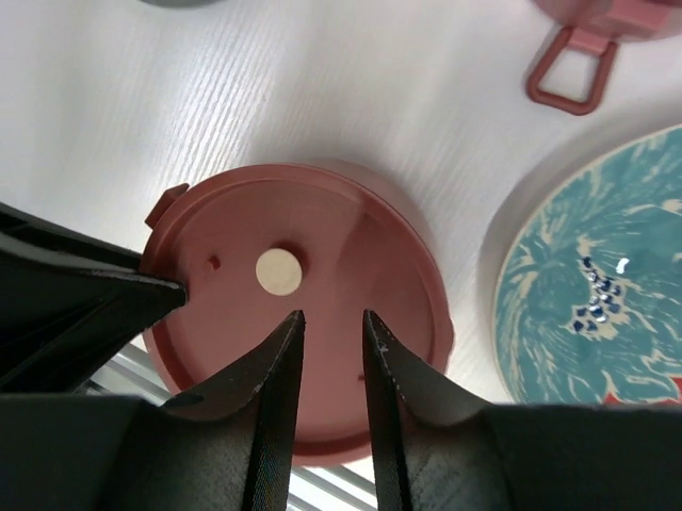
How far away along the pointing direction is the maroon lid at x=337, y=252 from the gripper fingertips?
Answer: 36 millimeters
